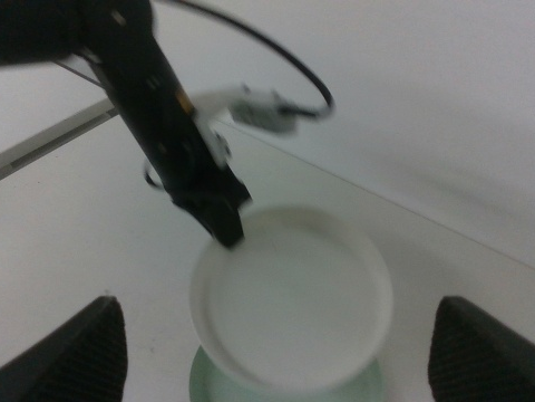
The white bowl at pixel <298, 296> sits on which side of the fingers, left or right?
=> right
